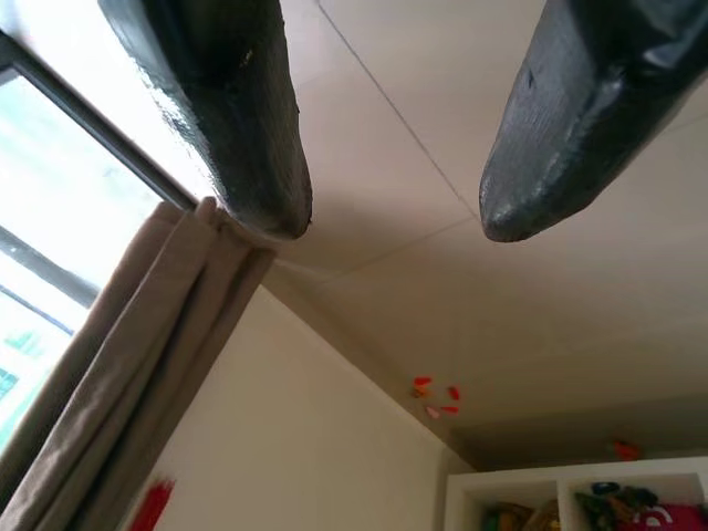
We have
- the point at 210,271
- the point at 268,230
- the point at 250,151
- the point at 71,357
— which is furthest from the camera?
the point at 210,271

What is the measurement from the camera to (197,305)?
932 mm

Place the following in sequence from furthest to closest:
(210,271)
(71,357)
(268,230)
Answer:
(210,271), (71,357), (268,230)

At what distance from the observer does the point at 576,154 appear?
6.4 centimetres

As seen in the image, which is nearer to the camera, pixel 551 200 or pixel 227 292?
pixel 551 200

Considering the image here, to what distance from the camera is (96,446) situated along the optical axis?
0.706 metres

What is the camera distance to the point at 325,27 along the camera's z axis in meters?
0.788

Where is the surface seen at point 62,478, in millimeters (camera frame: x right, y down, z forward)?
(-431, 307, 655)

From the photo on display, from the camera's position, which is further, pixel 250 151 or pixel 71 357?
pixel 71 357

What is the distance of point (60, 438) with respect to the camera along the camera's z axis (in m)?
0.683

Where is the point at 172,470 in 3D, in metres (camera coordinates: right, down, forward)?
(-0.347, 0.380, 0.843)

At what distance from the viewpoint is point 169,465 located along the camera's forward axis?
33.25 inches

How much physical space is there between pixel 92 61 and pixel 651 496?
5.496 ft

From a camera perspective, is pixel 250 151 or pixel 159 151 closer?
pixel 250 151

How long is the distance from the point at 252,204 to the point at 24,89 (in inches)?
46.73

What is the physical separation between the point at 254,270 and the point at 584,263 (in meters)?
0.760

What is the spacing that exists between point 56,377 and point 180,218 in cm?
38.4

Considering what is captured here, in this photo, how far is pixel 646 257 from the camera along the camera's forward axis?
0.922 meters

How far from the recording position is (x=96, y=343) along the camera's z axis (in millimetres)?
785

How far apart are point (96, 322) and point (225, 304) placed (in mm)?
272

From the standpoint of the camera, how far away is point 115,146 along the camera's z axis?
102.0cm

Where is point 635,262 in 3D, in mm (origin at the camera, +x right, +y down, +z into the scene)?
(599, -19, 935)

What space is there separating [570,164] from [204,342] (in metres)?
0.951
